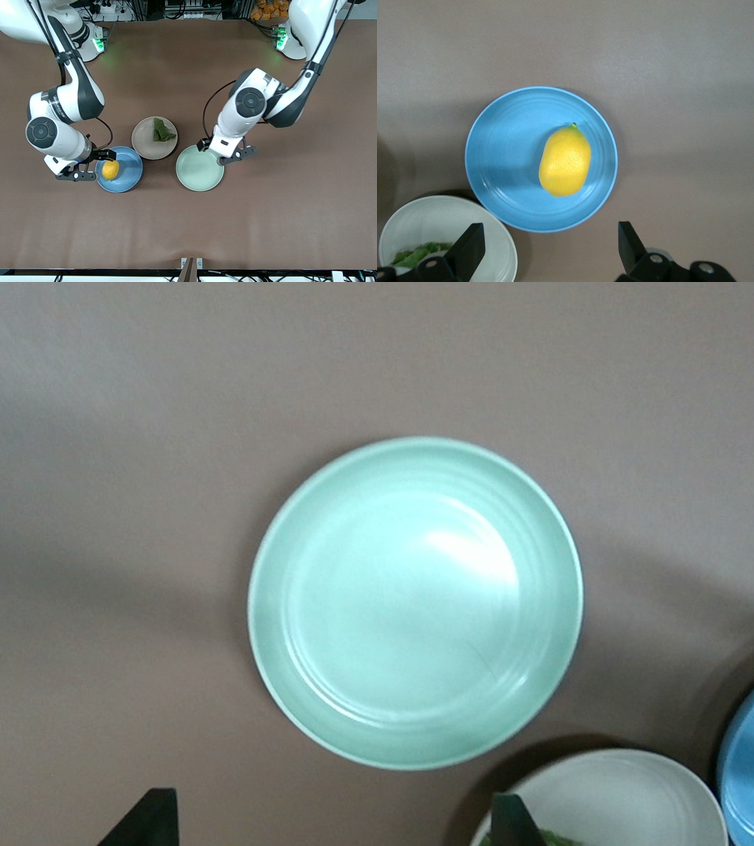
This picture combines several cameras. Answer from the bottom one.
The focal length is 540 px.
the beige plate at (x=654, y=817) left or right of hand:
right
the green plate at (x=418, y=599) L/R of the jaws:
right
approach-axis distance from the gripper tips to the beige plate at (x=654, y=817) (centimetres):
21.2
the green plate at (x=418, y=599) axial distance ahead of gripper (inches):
6.7
